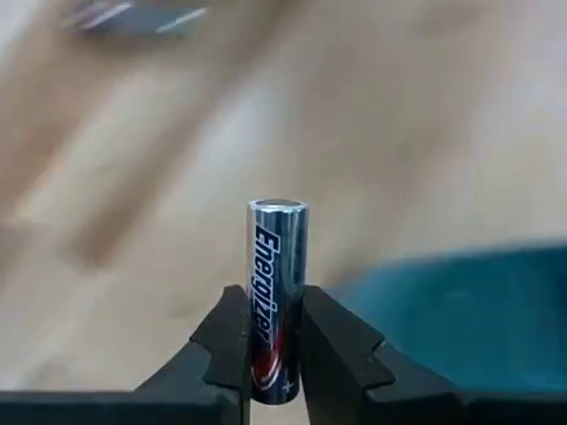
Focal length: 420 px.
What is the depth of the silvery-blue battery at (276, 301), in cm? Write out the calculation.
Real span ~ 1.1 cm
Opposite edges: (251, 301), (298, 302)
Apparent span = sqrt((298 - 251)**2 + (302 - 301)**2) = 47 px
Depth = focal length * real span / apparent span = 420 * 1.1 / 47 = 9.8 cm
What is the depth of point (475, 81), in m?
0.24
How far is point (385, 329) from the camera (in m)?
0.23
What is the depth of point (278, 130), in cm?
20.7
